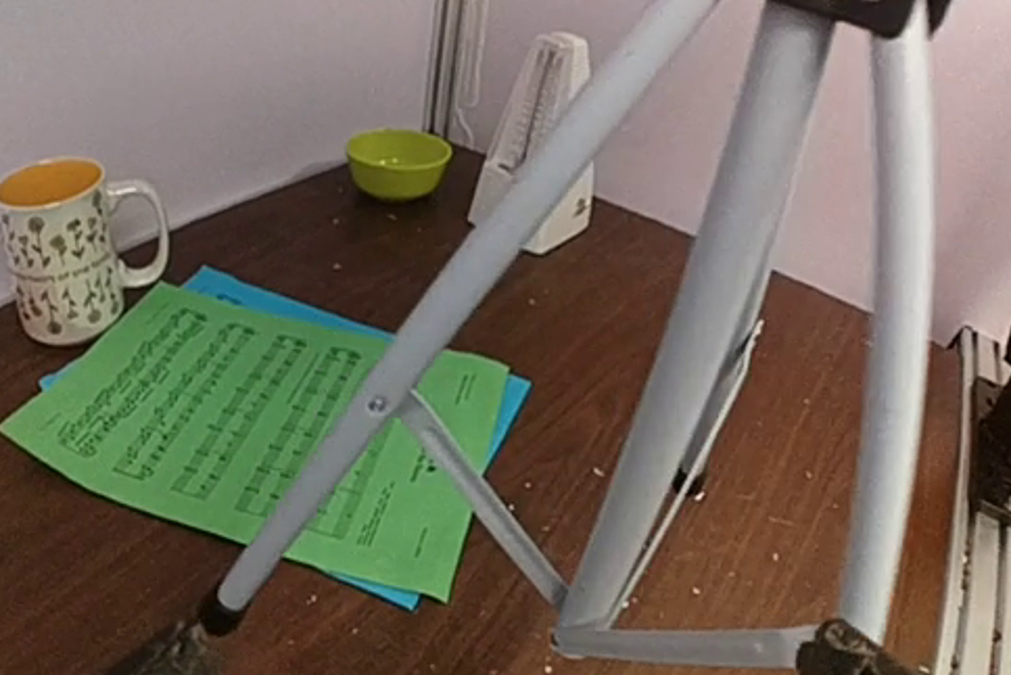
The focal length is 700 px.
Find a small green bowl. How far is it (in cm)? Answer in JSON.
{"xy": [412, 174], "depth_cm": 68.6}
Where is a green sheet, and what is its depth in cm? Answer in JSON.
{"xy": [189, 419], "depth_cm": 42.2}
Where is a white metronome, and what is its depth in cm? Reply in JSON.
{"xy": [556, 70], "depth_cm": 61.4}
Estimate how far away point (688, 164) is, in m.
0.799
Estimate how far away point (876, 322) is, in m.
0.137
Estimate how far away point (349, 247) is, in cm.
63.6
